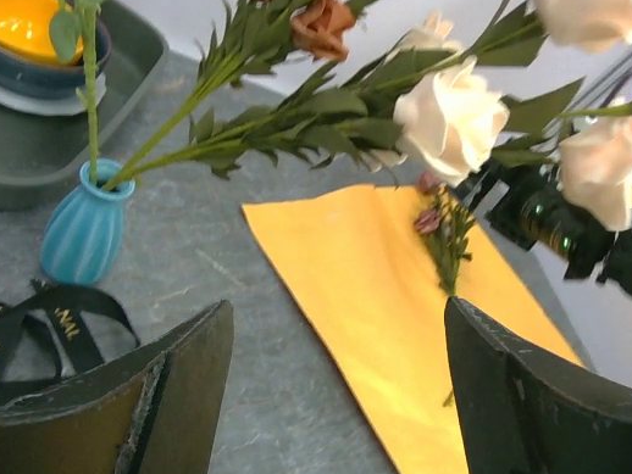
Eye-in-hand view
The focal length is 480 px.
Q: The surface at <577, 289> further away than the surface at <431, 441>?
A: Yes
Q: How far into the scene is the surface at <273, 44>, counting from the camera? A rough figure will do. Write numbers in words.
A: Thirty-three centimetres
Q: Say the depth of the surface at <88, 428>. A rough figure will do. Write numbers in words.
A: Seven centimetres
